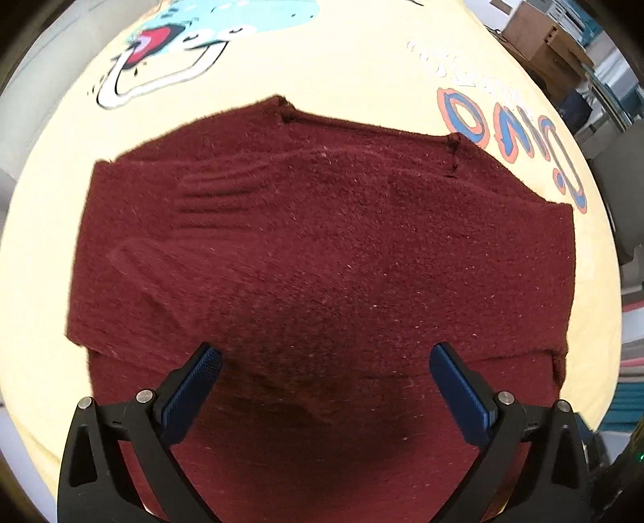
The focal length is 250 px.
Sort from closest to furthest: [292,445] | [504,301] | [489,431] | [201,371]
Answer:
1. [489,431]
2. [201,371]
3. [292,445]
4. [504,301]

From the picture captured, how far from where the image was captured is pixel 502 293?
0.494ft

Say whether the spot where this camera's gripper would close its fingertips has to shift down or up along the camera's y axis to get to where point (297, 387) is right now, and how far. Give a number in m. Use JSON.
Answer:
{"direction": "down", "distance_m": 0.033}

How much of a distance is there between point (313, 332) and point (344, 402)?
4.8 centimetres

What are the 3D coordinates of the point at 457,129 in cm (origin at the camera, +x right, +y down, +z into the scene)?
(13.5, -14.4, 19.6)

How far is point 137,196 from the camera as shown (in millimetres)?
135

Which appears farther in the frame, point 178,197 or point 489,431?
point 178,197

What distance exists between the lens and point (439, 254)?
149mm

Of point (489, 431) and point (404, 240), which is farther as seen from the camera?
point (404, 240)

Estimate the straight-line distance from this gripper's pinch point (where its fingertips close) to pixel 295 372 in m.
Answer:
0.029

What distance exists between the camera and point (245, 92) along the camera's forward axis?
0.599 feet

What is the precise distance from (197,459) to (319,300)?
14.0cm

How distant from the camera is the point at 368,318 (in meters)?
0.141

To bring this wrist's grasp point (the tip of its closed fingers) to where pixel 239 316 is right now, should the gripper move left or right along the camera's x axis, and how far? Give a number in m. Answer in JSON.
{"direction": "left", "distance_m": 0.047}

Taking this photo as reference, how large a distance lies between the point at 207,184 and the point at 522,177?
30.0 cm

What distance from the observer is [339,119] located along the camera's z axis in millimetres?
177

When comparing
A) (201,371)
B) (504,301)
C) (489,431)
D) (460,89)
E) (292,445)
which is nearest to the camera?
(489,431)

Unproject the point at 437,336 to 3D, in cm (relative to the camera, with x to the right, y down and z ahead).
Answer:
(7.2, 4.2, 14.4)

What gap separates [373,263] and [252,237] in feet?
0.239

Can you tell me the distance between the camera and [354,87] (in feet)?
0.636

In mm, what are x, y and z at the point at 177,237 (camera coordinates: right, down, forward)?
(-94, -21, 137)

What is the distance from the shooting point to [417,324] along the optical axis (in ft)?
0.473

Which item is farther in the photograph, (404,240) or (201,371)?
(404,240)

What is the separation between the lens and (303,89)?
188 mm

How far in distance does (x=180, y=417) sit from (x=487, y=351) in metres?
0.184

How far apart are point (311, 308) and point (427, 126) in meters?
0.196

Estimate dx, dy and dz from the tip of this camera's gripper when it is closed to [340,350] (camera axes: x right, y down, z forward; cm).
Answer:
(0.9, 1.0, 0.6)
